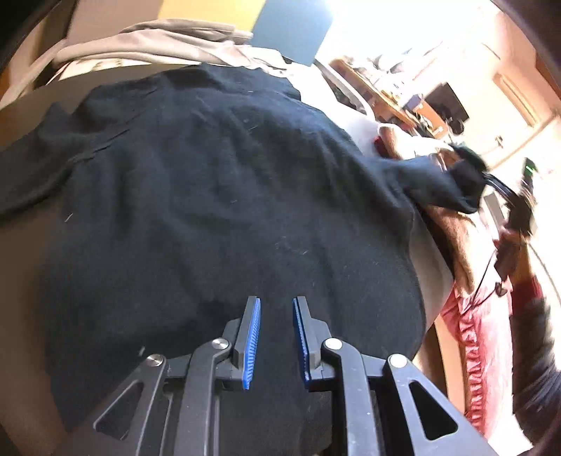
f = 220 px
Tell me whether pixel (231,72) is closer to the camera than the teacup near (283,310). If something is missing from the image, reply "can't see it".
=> can't see it
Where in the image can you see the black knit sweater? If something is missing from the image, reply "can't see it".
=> (217,196)
